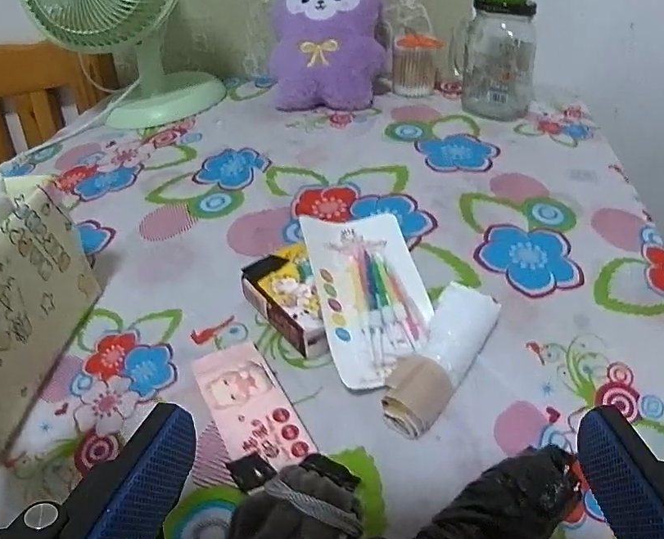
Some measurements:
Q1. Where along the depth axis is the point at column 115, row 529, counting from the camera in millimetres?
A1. Approx. 73 millimeters.

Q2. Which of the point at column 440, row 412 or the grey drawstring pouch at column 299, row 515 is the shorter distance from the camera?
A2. The grey drawstring pouch at column 299, row 515.

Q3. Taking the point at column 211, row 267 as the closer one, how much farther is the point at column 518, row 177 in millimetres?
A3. Approx. 80 millimeters.

